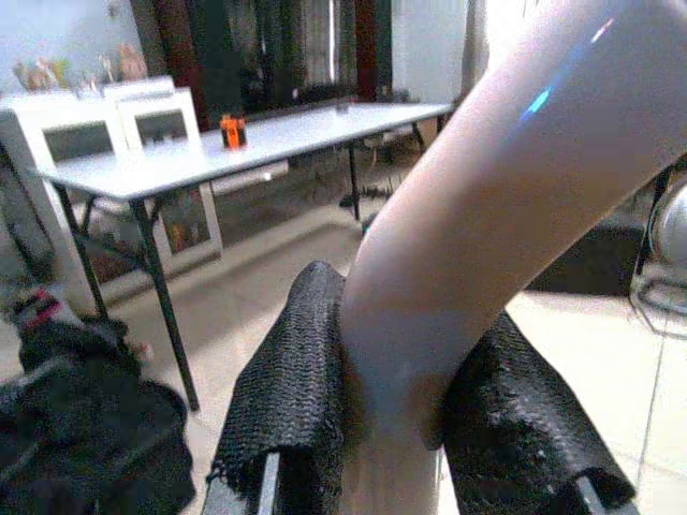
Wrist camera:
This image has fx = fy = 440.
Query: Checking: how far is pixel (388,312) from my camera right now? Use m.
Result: I'd estimate 0.063 m.
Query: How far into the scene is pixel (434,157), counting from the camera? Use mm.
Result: It's about 62 mm away.
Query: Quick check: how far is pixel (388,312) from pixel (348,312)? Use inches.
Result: roughly 0.3 in
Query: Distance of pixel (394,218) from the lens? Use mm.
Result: 63 mm.
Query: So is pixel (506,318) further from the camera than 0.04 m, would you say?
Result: Yes
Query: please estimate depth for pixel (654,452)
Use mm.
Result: Its depth is about 1031 mm.
